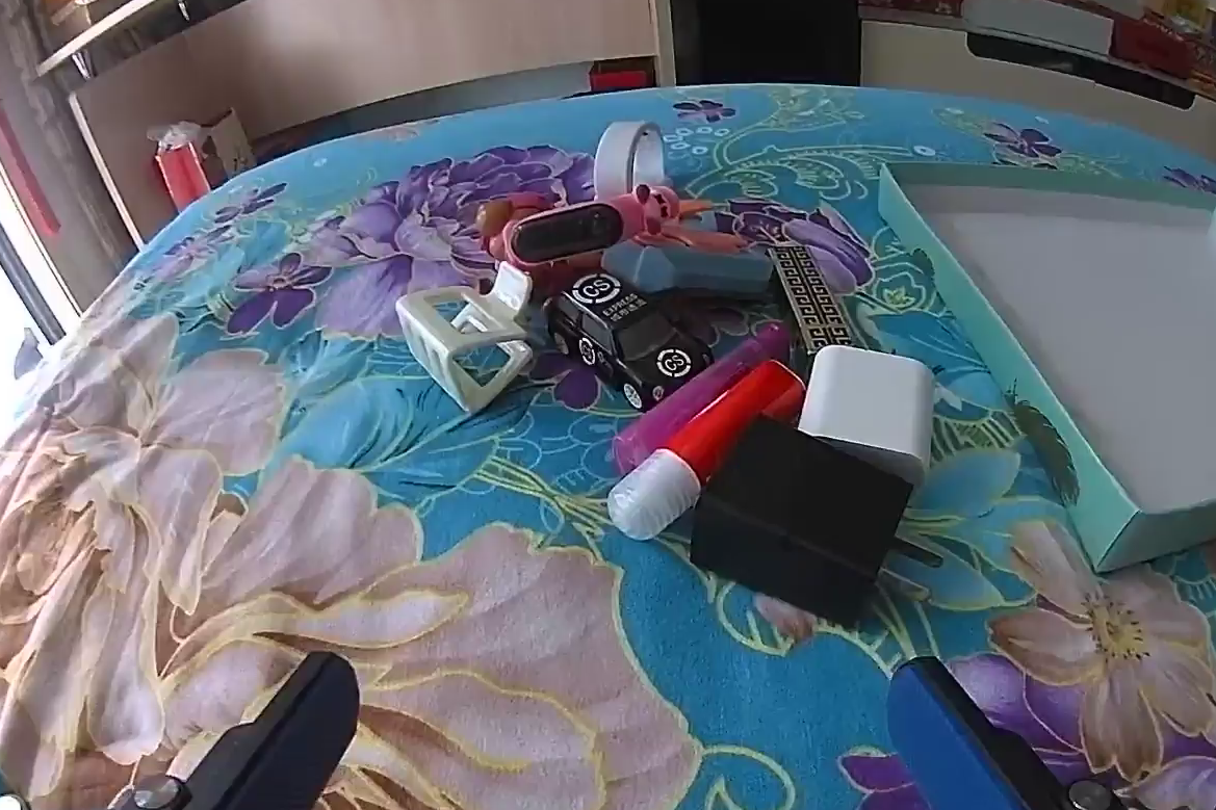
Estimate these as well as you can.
How wide does the hand have to open to take the black box at pixel column 794, row 518? Reply in plain English.
=> Width-wise, the black box at pixel column 794, row 518 comes in at 5.0cm.
please estimate depth for the white box at pixel column 869, row 406
Reply in plain English.
=> Looking through the camera, the white box at pixel column 869, row 406 is about 18.4cm away.
Tell me the distance from the camera to the black toy car at pixel column 609, row 325. Reply in plain English.
=> The camera is separated from the black toy car at pixel column 609, row 325 by 22.2cm.
what is distance between the black toy car at pixel column 609, row 325 and the white box at pixel column 869, row 406
Reply in plain English.
=> Going straight from the black toy car at pixel column 609, row 325 to the white box at pixel column 869, row 406 covers 9.4cm.
